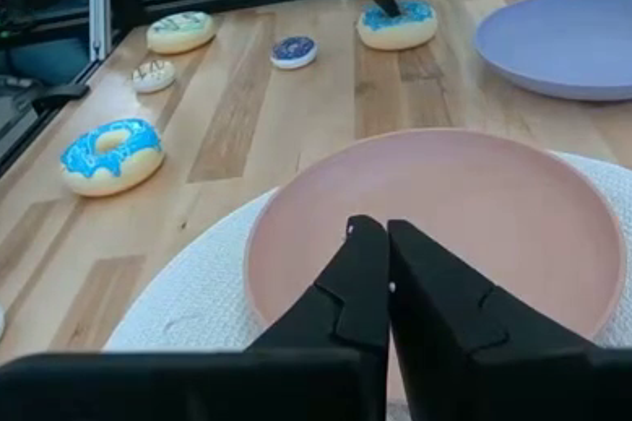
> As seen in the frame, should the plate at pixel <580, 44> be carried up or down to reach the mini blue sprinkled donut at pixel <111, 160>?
down
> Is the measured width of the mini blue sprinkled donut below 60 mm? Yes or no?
No.
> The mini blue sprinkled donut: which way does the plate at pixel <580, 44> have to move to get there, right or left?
left
